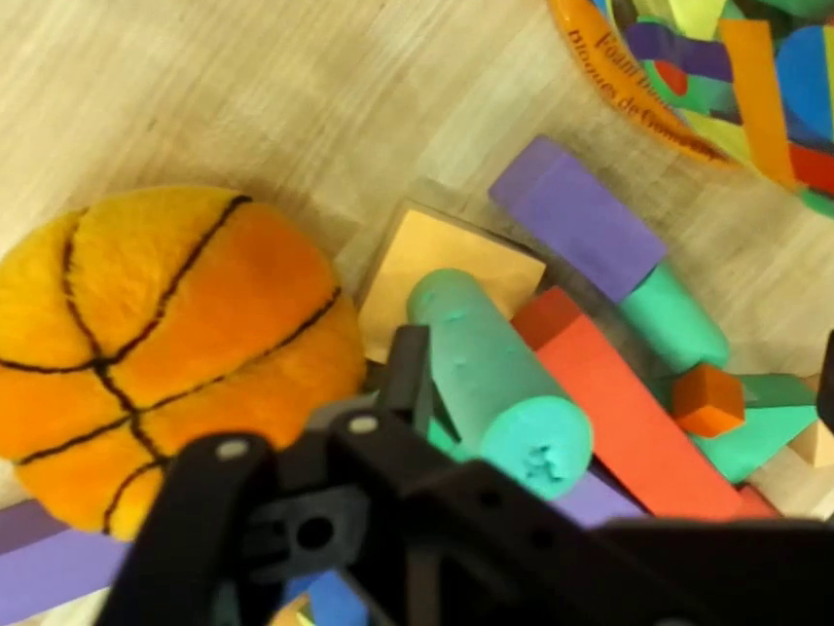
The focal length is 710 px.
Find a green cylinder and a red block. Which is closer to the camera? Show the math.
Green cylinder: at (497, 379), depth ≈ 23.5 cm
Red block: at (629, 412), depth ≈ 32.3 cm
Depths: 23.5 < 32.3
Closer: green cylinder
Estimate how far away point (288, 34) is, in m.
0.30
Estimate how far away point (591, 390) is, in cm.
31.5
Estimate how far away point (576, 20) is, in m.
0.32
